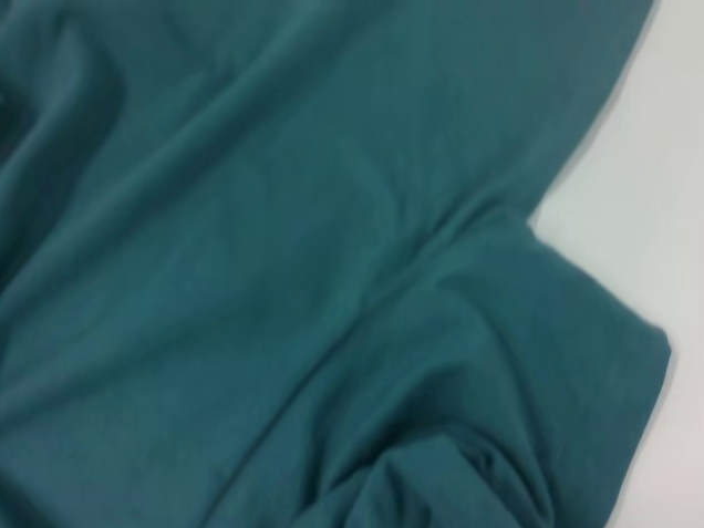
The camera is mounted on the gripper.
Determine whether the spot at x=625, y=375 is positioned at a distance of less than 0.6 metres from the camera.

yes

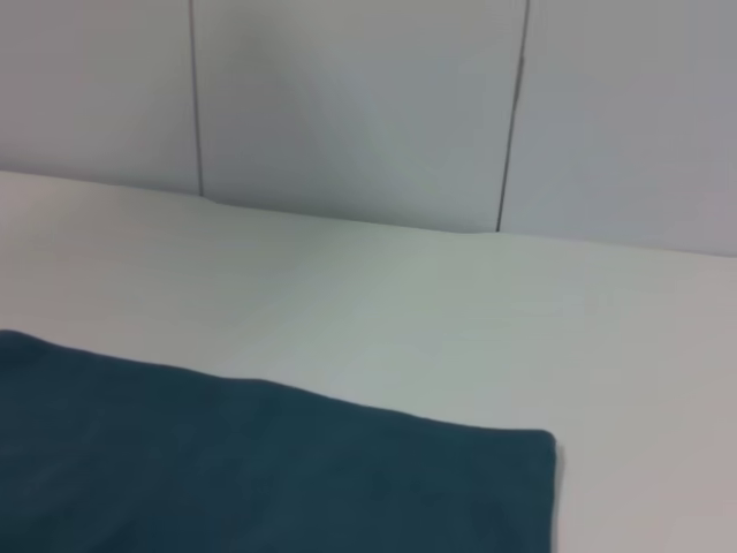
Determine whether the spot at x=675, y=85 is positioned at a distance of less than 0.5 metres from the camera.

no

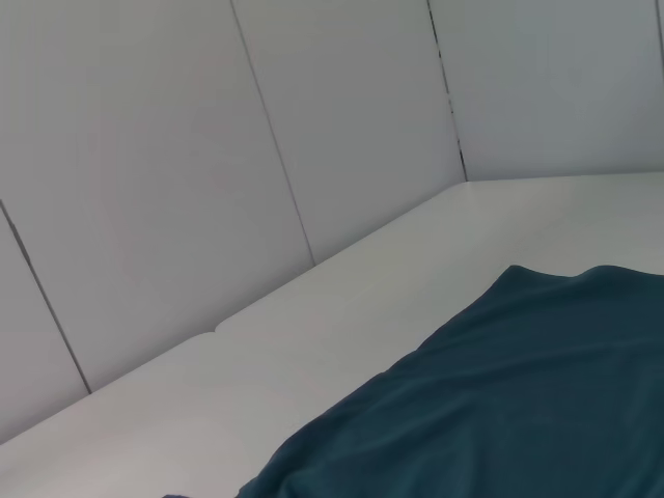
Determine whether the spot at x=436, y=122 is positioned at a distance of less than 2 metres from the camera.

yes

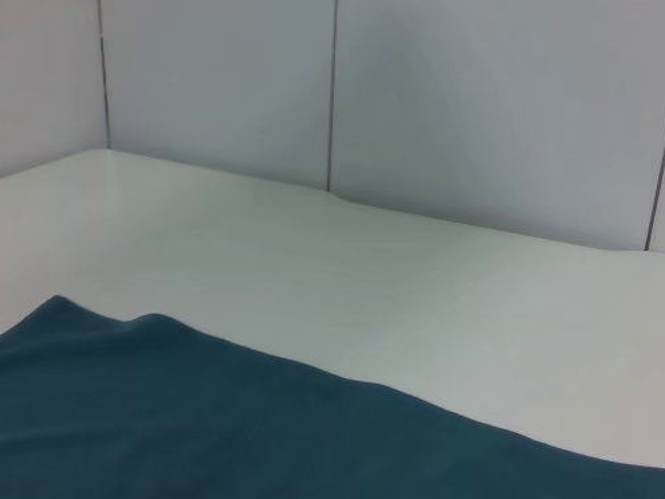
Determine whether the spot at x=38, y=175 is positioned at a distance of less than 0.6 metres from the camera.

no

